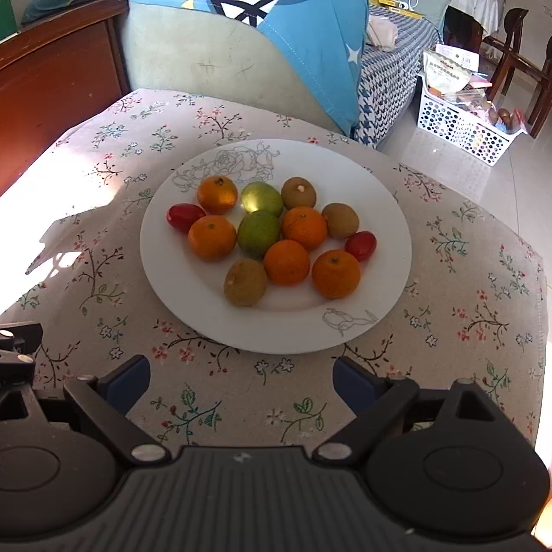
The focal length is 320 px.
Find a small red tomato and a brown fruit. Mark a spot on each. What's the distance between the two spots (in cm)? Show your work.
Small red tomato: pixel (182, 215), depth ≈ 22.4 cm
Brown fruit: pixel (298, 192), depth ≈ 22.4 cm
Difference across the image ≈ 8.7 cm
Depth difference = 22.4 - 22.4 = 0.0 cm
Total distance = √(difference across the image² + depth difference²) = √(8.7² + 0.0²) = 8.7 cm
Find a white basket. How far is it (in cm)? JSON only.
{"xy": [440, 117], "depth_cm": 84.1}
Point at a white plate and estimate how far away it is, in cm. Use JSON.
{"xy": [291, 321], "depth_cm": 19.4}
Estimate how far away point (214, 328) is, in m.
0.19
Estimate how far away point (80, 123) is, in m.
0.35
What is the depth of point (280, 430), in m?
0.17
